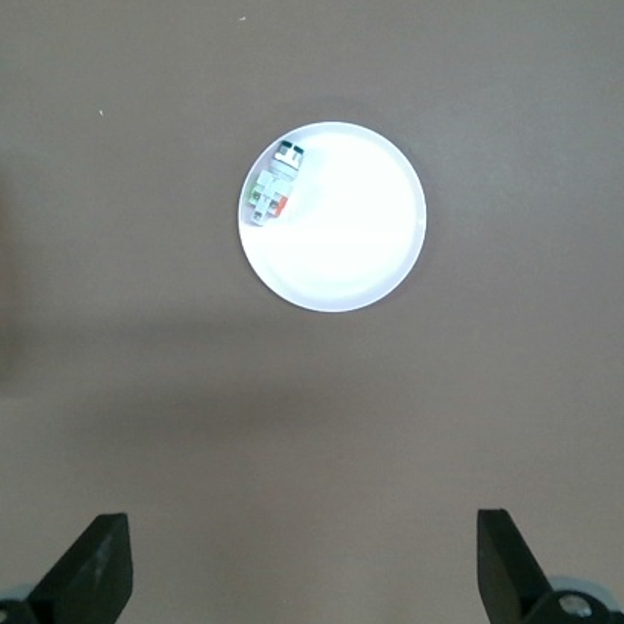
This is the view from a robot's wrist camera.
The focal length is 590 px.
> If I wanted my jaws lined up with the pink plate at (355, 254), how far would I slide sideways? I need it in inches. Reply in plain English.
Compared with the fingertips, the pink plate at (355, 254) sits off to the side by 1.1 in to the right.
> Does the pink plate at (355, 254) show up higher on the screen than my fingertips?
Yes.
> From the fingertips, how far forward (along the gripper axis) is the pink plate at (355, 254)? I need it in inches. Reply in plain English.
The fingertips would draw level with the pink plate at (355, 254) after a forward move of 17.3 in.
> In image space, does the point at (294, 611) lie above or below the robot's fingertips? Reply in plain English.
In the shot, the point at (294, 611) is below the robot's fingertips.
